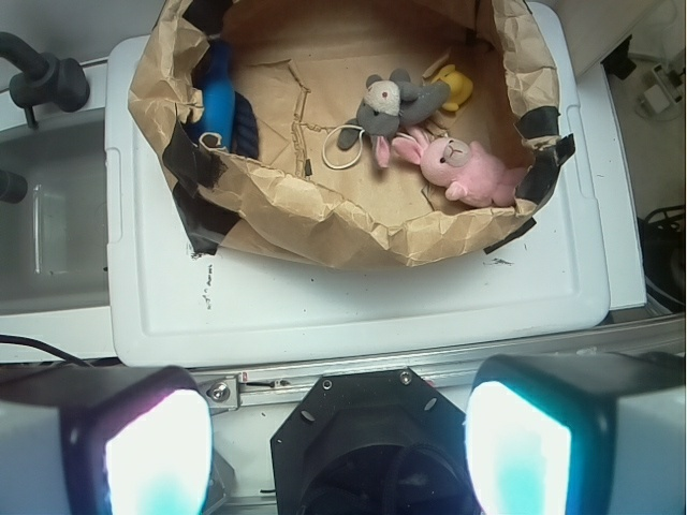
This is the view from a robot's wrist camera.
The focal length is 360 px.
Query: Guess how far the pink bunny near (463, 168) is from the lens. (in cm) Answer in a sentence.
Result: I'd estimate 27.0 cm.
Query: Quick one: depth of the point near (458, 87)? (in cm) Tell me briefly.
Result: About 28.7 cm.
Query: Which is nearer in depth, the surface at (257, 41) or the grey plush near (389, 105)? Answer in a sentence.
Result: The grey plush near (389, 105) is closer.
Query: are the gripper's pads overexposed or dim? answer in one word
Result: overexposed
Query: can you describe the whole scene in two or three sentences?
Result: a crumpled brown paper container patched with black tape sits on a white plastic surface, holding a pink bunny plush, a grey stuffed toy, something small and yellow, and a blue item. there's a grey sink-like basin with a dark faucet on the left and some cables on the right. two gripper fingers with bright glowing pads stick into the view from the bottom.
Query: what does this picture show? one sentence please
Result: a robot gripper's view of a brown paper container with a few small soft toys inside, resting on a white plastic surface.
